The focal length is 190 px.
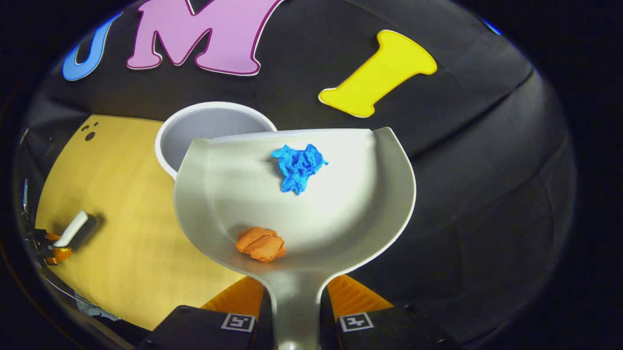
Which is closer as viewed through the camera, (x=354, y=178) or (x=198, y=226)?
(x=198, y=226)

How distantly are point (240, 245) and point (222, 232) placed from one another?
0.028 meters

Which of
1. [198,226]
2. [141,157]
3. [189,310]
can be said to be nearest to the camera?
[189,310]

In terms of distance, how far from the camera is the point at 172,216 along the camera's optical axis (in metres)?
0.386

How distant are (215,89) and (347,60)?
12.49 inches

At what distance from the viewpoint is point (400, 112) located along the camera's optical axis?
436mm

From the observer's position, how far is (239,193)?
171mm

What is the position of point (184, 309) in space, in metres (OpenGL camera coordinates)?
(-0.061, -0.075, -0.053)

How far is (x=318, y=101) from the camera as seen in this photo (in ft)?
1.412

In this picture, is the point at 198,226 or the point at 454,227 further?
the point at 454,227

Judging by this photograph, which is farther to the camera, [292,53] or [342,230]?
[292,53]

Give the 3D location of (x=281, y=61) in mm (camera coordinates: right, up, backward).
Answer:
(-54, 268, -321)

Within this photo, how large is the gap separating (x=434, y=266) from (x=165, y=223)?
3.174 feet

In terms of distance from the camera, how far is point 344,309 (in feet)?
0.255

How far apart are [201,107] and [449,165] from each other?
2.428 feet

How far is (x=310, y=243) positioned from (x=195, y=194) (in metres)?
0.118

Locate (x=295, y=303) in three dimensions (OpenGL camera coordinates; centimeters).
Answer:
(-0.8, -8.5, -8.7)

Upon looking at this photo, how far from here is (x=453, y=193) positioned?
53.5cm

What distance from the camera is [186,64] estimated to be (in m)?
0.287

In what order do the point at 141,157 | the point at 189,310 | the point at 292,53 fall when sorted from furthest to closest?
the point at 141,157, the point at 292,53, the point at 189,310

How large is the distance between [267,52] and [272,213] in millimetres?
350

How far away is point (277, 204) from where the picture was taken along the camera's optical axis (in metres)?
0.168

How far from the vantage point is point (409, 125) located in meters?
0.475
